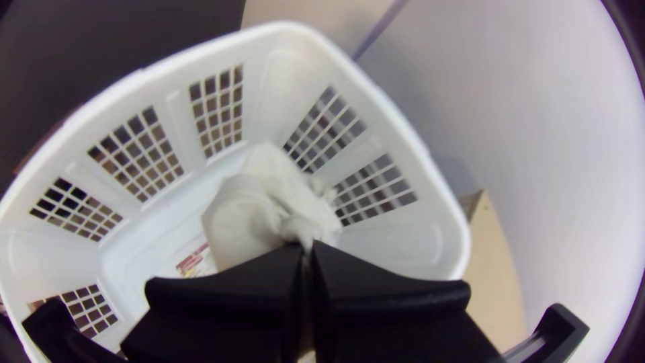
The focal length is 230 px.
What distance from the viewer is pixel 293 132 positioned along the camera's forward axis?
400mm

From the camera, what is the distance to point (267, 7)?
63.1 cm

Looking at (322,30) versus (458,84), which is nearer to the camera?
(458,84)

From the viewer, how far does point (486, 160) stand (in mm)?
405

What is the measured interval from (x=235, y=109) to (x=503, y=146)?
52.8 cm

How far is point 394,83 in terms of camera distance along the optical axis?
48.9 centimetres

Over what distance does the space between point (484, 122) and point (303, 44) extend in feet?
1.29

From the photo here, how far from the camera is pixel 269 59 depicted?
0.939ft

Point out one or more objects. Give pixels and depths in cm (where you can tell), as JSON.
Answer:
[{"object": "bunched shirt", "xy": [250, 218]}, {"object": "basket", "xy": [403, 130], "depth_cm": 26.4}]

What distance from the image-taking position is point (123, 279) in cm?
31.2

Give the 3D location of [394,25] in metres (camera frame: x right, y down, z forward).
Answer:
(0.197, -0.356, 0.398)

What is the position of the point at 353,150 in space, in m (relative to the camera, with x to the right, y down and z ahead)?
(0.069, -0.052, 0.334)

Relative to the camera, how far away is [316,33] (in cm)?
26.8

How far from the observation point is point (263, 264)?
70 mm

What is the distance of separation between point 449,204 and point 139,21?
3.011ft

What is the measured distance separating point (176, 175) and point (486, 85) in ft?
2.01

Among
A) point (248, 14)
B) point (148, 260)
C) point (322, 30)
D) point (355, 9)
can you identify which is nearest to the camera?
point (148, 260)

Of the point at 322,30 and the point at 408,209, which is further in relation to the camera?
the point at 322,30
